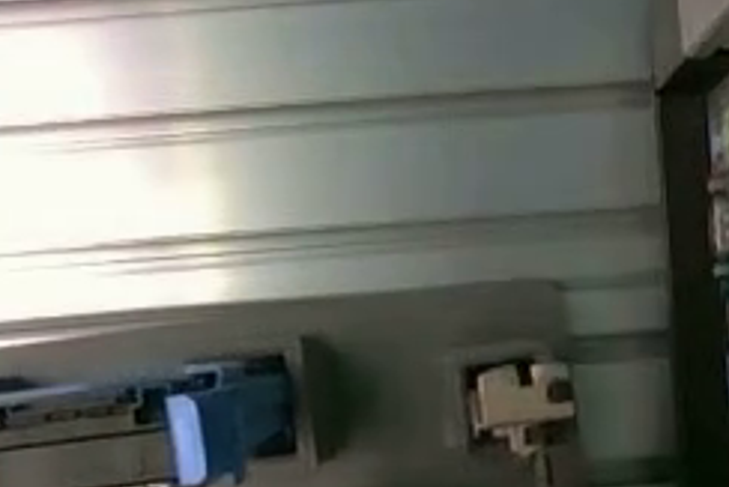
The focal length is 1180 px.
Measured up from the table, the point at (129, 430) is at 5.8 inches.
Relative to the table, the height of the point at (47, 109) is 0.0 inches.
